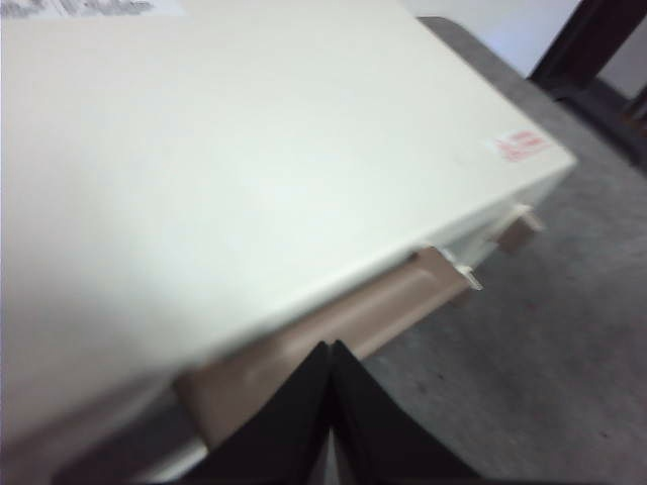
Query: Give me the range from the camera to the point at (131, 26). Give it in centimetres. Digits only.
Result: 23.7
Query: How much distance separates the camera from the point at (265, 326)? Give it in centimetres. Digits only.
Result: 16.7
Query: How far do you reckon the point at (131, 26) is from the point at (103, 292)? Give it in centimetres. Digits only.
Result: 16.0
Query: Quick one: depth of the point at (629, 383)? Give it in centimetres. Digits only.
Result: 48.2
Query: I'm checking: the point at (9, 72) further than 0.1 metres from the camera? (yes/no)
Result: Yes
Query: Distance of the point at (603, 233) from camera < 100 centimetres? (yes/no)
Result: Yes
